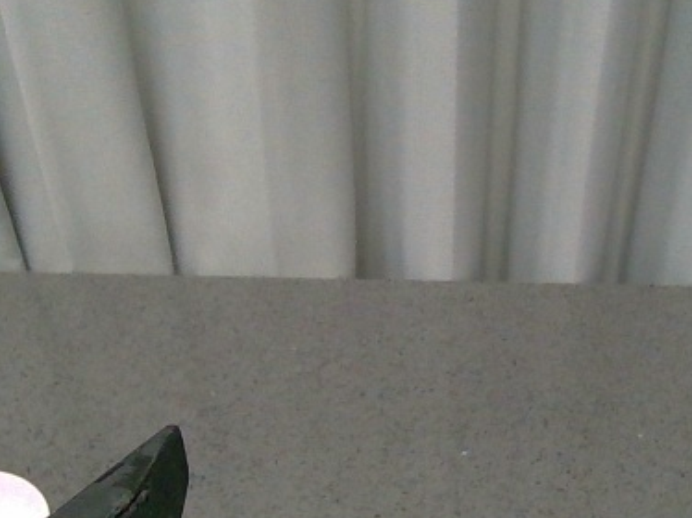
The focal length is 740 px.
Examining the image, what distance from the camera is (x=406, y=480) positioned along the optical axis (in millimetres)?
474

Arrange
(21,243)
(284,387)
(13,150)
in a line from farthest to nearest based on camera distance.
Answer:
(21,243) > (13,150) > (284,387)

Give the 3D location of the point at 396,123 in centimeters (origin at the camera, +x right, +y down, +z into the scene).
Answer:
(4.5, -11.8, 64.6)

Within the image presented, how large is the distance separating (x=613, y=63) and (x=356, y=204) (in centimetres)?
26.0

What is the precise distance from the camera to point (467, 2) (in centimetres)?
57.6

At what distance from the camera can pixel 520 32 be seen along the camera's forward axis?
24.59 inches

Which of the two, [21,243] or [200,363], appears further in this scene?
[21,243]

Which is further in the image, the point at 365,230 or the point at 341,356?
the point at 365,230

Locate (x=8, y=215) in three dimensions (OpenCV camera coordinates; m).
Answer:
(-0.312, -0.040, 0.715)

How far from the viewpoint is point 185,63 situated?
62.5 cm

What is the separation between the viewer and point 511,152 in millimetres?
676

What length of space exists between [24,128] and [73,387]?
23.5cm

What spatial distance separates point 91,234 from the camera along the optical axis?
698 mm

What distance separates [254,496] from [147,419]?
4.63 inches

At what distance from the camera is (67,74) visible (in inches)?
24.05

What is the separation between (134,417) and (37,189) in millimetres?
260

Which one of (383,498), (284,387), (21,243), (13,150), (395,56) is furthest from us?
(21,243)

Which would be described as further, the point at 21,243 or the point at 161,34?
the point at 21,243

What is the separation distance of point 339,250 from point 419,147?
0.129 meters

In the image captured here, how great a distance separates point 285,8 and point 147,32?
0.123 meters

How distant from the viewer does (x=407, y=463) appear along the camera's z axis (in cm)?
48.7

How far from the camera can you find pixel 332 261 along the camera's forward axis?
0.709 meters

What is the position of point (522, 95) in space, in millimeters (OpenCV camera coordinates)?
(158, -146, 649)
